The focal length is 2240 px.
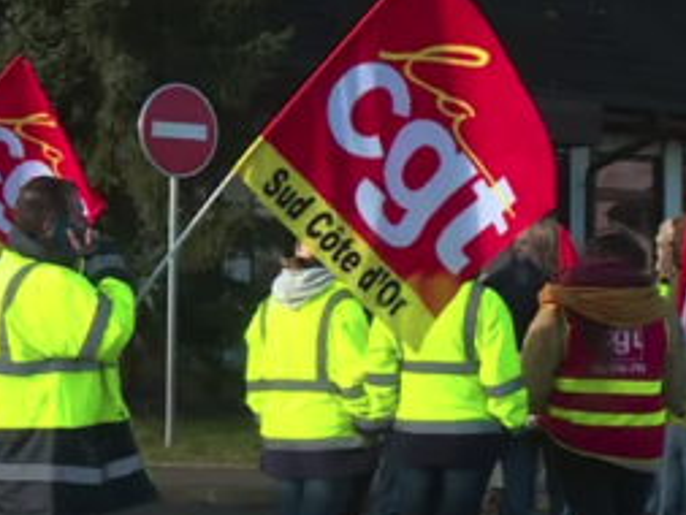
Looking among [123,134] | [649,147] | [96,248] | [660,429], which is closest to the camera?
[96,248]

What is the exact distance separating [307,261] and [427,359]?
24.5 inches

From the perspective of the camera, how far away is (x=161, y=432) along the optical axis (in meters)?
18.2

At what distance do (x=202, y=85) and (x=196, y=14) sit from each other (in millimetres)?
596

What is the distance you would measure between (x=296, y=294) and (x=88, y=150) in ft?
34.8

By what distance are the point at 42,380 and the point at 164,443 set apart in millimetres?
10146

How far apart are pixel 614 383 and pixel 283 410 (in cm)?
133

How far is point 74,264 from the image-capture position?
24.3ft

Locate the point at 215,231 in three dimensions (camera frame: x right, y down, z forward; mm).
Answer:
(-1072, -216, 18853)

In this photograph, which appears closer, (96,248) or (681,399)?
(96,248)

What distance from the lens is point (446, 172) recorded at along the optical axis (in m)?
8.54

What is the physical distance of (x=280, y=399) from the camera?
8730mm

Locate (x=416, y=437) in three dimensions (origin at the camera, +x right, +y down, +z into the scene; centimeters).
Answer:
(28, 69, 854)

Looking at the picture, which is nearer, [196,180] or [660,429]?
[660,429]

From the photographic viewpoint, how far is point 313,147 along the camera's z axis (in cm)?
836

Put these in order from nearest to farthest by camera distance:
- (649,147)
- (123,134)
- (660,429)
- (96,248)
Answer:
(96,248), (660,429), (123,134), (649,147)

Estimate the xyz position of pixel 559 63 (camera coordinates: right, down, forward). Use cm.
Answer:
(259, -232, 2682)

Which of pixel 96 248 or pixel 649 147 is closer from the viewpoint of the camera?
pixel 96 248

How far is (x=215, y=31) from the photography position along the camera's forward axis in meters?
19.0

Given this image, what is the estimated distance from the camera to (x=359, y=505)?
952cm

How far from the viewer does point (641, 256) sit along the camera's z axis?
9036mm

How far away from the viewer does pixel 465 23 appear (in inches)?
340

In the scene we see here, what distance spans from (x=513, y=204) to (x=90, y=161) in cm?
1082
